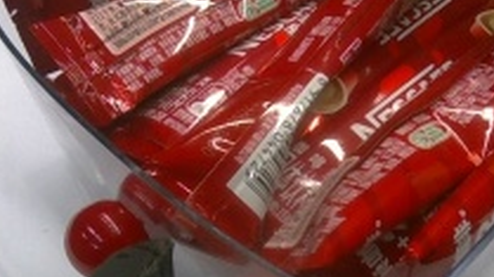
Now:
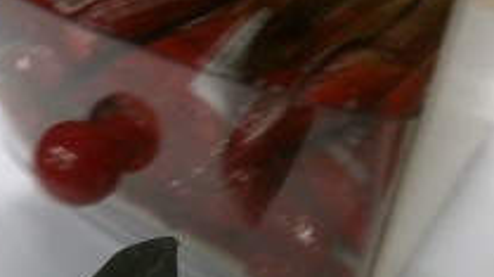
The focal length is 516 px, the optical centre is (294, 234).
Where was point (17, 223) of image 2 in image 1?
hidden
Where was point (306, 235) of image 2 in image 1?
moved
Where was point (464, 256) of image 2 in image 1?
out of view
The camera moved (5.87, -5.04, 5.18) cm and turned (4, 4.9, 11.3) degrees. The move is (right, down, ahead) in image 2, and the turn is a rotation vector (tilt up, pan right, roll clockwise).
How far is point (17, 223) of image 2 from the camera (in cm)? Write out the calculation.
Same point in image 1: hidden, so can't triangulate
Estimated depth ≈ 16.6 cm
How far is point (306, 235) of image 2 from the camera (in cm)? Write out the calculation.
Same point in image 1: it moved, so can't triangulate
Estimated depth ≈ 11.0 cm
